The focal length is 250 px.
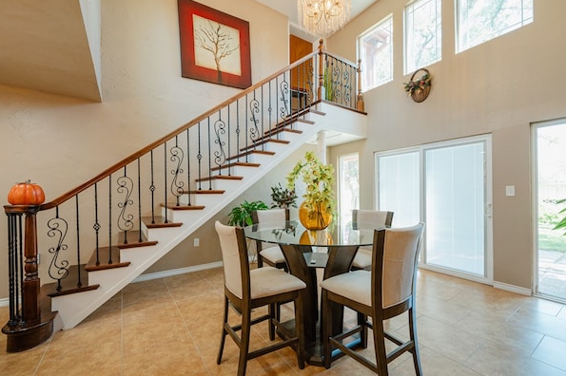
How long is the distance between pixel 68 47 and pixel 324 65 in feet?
13.6

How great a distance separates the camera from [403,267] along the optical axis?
1512mm

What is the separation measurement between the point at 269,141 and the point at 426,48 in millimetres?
2989

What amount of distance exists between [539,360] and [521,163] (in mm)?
2151

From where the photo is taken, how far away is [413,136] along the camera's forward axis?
4.08 metres

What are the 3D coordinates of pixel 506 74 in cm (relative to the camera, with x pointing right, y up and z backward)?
(275, 140, -310)

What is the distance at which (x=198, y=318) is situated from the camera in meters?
2.49

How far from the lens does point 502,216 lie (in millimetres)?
3107

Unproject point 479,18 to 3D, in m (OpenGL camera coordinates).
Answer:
(2.67, 2.29, -3.41)

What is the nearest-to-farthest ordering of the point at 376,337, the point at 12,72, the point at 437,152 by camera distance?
the point at 376,337 → the point at 12,72 → the point at 437,152

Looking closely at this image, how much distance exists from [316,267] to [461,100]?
3280mm

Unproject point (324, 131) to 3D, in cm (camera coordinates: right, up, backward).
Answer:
(73, 98, -435)

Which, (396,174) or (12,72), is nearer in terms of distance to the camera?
(12,72)

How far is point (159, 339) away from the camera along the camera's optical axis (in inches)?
84.3

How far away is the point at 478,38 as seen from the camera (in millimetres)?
3435

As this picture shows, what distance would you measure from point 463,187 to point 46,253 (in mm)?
5528

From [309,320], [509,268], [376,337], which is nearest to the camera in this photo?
[376,337]

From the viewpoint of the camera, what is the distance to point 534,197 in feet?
9.51

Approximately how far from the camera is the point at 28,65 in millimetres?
2427

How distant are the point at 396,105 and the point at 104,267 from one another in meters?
4.75

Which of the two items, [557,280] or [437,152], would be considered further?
[437,152]

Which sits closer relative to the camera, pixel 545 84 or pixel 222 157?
pixel 545 84

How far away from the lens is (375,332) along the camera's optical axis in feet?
4.72
